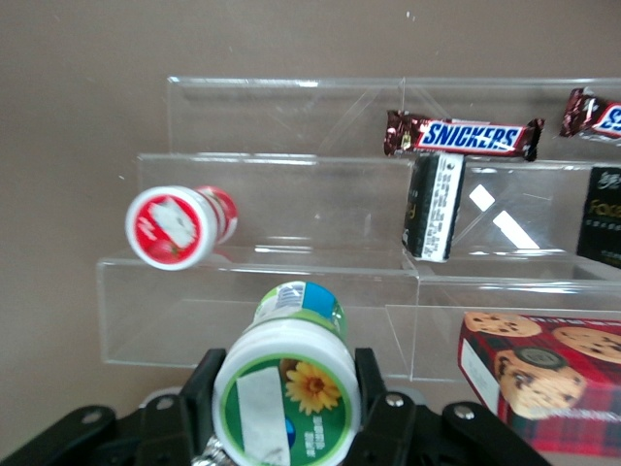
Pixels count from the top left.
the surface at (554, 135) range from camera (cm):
38.2
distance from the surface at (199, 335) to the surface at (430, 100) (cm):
31.6
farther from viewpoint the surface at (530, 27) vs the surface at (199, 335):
surface at (530, 27)
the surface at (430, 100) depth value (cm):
38.5
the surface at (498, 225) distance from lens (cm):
39.3
